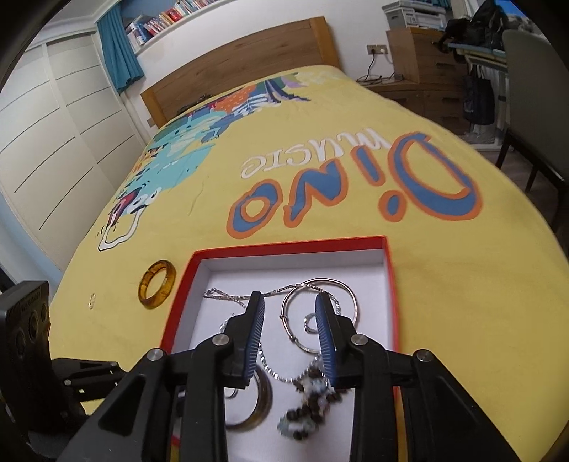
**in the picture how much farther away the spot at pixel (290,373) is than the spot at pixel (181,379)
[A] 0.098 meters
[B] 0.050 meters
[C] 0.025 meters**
[A]

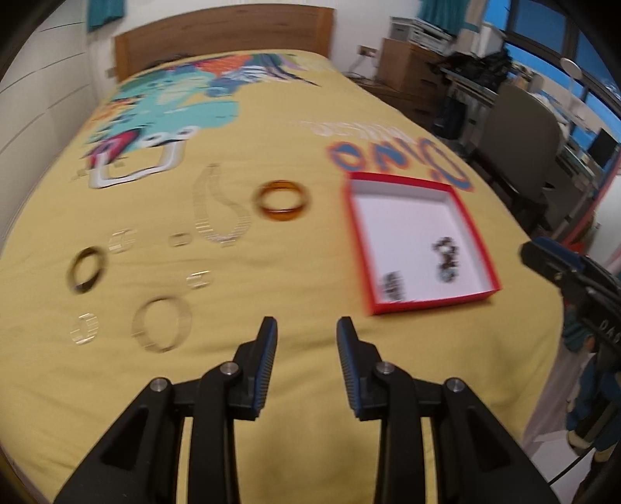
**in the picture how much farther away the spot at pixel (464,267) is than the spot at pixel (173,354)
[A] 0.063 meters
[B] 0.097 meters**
[B]

